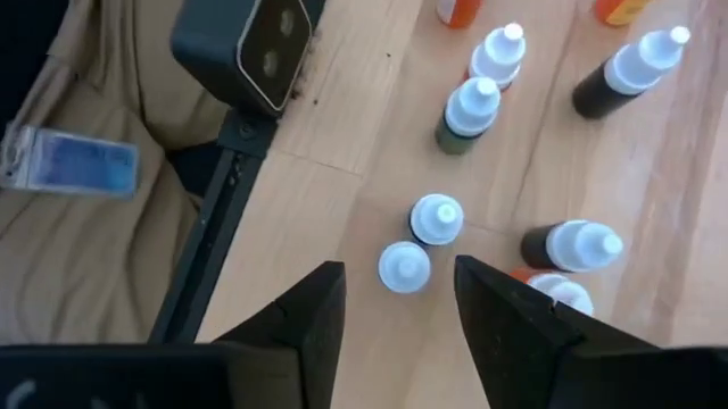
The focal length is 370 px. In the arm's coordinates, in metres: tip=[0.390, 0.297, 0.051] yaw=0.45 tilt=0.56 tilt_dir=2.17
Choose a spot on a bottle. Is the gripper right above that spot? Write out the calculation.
Bottle: at (405, 265)
Spot straight below the gripper: (401, 269)
Offset right in the picture ≈ 0.002 m
Offset up in the picture ≈ 0.001 m
Picture right, in the arm's axes = (cos(yaw), sin(yaw)) = (cos(0.45), sin(0.45)) = (0.900, 0.435)
Picture up, in the arm's axes = (-sin(yaw), cos(yaw)) = (-0.435, 0.900)
Move = offset right × picture right + offset up × picture up = 0.002 × (0.900, 0.435) + 0.001 × (-0.435, 0.900) = (0.001, 0.002) m
New position = tip + move = (0.390, 0.297) + (0.001, 0.002) = (0.391, 0.299) m
Length of the move = √(0.001² + 0.002²) = 0.002 m
Lined up (within 0.02 m)? 0.002 < 0.02, so yes
